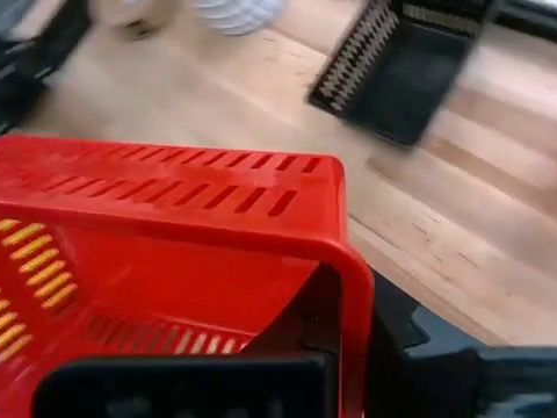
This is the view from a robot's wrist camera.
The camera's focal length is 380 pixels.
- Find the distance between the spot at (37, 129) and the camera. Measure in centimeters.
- It's about 59.5 cm away.
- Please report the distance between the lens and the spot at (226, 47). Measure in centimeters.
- 48.5 cm or so.
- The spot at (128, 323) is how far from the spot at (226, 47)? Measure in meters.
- I'd say 0.387 m.
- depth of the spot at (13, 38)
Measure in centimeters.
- Roughly 61.8 cm.
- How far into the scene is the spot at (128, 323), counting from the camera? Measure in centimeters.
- Roughly 20.6 cm from the viewpoint.
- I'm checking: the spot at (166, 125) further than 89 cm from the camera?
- No.
